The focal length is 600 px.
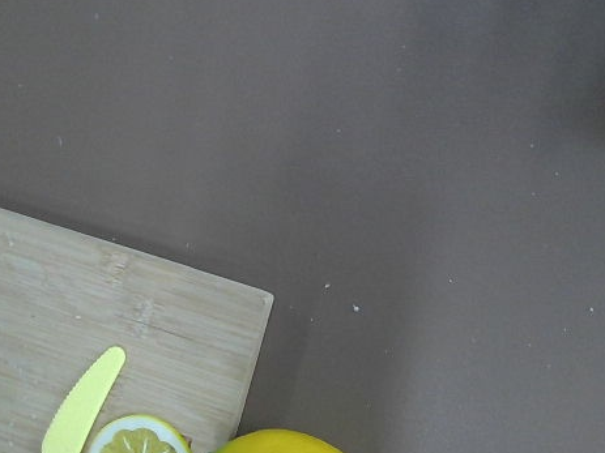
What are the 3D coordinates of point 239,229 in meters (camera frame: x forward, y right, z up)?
(0.334, -0.034, -0.001)

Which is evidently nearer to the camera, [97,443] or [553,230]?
[553,230]

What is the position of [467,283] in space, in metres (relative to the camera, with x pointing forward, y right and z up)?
(0.312, 0.086, -0.030)

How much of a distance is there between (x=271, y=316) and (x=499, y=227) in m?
0.131

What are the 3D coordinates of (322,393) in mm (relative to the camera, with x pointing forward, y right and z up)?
(327, 11, -91)

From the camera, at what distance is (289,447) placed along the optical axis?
0.290 m

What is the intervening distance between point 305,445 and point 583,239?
17.3 cm

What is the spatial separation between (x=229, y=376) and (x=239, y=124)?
13.6 cm

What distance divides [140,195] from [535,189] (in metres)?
0.213

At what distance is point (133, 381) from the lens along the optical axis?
32.7 cm

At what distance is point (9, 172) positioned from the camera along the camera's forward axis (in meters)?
0.359

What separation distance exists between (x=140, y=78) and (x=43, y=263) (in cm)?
11.5

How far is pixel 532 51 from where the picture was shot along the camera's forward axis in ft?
0.994

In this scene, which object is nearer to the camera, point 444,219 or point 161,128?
point 444,219

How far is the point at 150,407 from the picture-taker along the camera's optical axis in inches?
12.82

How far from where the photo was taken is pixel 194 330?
323 mm

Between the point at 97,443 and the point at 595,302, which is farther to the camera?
the point at 97,443

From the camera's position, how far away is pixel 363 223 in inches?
12.64

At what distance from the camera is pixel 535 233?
0.305 meters

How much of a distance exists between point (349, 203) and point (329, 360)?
0.086 metres

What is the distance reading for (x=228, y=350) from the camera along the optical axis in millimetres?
321
